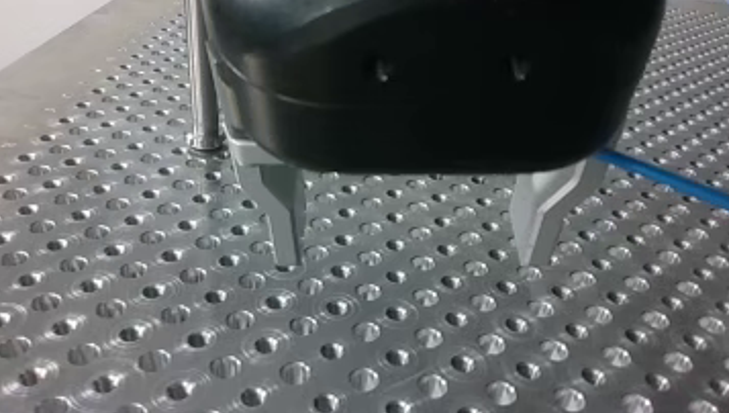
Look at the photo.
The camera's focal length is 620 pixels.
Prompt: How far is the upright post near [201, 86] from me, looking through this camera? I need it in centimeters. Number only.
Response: 27.7

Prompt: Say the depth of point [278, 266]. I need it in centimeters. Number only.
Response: 22.2

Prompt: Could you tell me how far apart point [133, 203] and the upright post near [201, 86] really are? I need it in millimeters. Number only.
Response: 63

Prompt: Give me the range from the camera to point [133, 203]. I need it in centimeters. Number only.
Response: 24.7

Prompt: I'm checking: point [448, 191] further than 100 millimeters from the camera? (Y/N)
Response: Y.

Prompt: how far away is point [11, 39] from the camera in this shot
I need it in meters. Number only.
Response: 1.139

